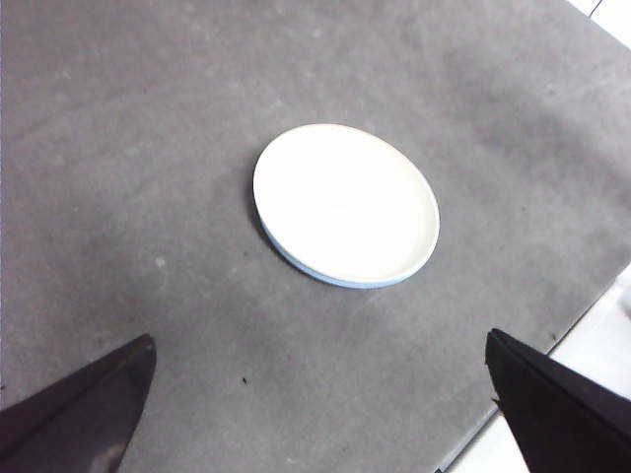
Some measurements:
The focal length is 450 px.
[request] Can I get the width of the white plate located at x=347, y=207? Tell me briefly.
[reply] The white plate located at x=347, y=207 is roughly 203 millimeters across.
